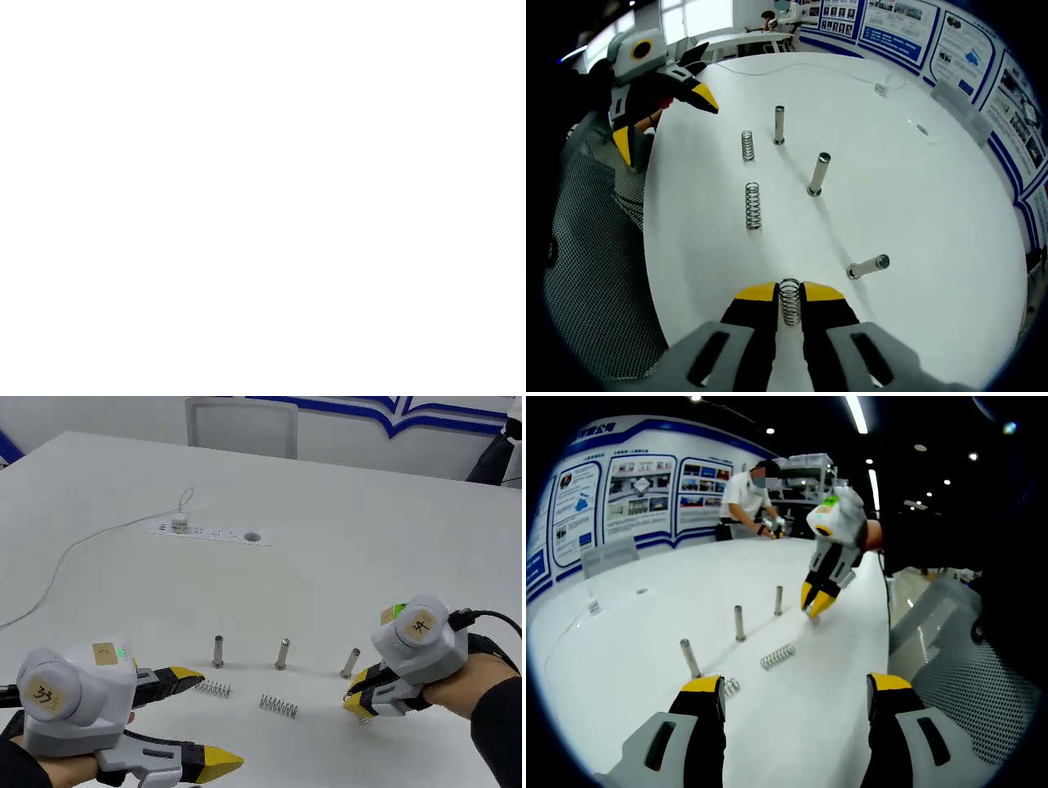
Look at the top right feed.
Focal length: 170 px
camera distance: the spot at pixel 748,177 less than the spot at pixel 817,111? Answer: yes
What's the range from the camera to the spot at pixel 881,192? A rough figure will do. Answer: 21 cm
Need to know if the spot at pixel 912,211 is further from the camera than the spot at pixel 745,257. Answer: yes
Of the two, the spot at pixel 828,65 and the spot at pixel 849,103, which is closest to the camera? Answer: the spot at pixel 849,103
